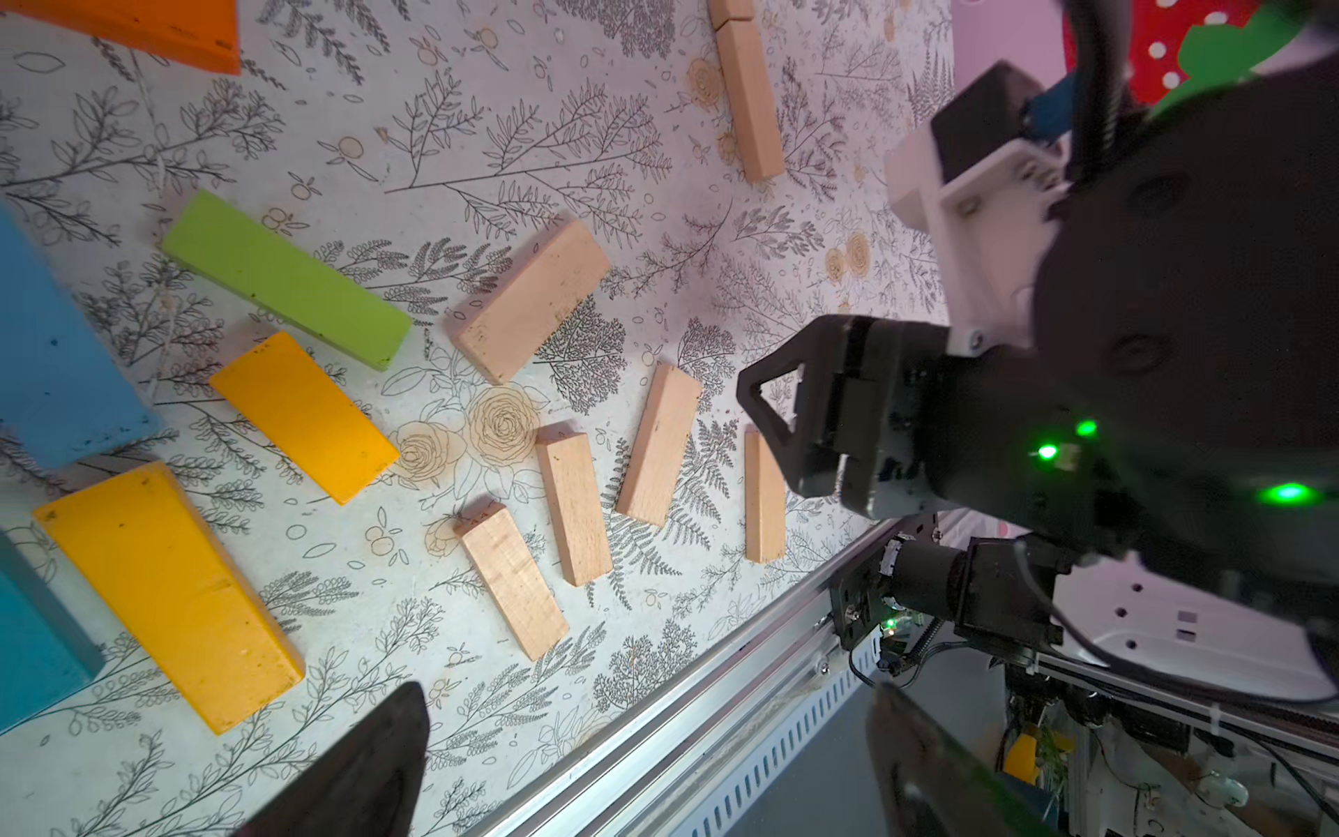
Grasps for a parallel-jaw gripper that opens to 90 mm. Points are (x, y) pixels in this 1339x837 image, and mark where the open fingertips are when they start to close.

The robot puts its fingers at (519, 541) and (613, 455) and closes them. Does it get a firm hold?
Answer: No

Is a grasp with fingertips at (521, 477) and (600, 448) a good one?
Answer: Yes

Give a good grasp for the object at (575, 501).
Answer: [[531, 522], [608, 492]]

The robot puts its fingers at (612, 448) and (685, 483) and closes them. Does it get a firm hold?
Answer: Yes

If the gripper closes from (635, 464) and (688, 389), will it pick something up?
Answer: No

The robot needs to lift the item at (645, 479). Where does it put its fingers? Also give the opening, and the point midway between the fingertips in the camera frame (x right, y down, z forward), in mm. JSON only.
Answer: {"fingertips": [[623, 430], [687, 457]], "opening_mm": 52, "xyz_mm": [3, 6, 291]}

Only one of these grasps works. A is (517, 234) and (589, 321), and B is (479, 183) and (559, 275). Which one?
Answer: A

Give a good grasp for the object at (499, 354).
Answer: [[496, 255], [567, 343]]

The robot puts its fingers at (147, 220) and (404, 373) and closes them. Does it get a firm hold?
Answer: Yes

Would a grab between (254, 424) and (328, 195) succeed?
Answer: No

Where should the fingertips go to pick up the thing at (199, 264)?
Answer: [[142, 236], [424, 335]]

